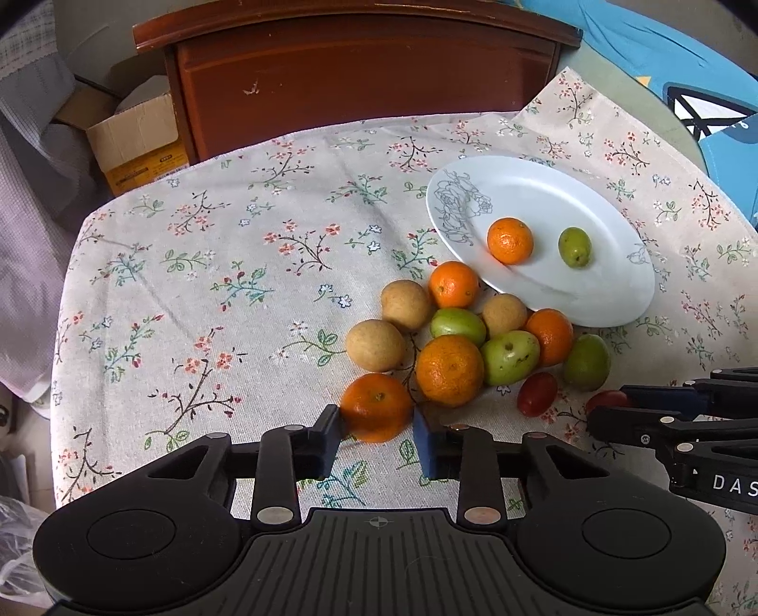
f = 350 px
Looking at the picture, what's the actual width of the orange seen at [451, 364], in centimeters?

Somewhere near 3.3 centimeters.

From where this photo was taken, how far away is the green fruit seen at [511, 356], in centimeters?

Roughly 16.5 centimeters from the viewpoint.

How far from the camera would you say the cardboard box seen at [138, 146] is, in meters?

Looks like 0.331 meters.

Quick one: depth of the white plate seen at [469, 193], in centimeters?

27.8 centimeters or so.

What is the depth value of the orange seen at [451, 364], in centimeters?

16.2 centimeters.

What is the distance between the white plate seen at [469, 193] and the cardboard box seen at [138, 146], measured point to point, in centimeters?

Best guess: 40.8 centimeters.

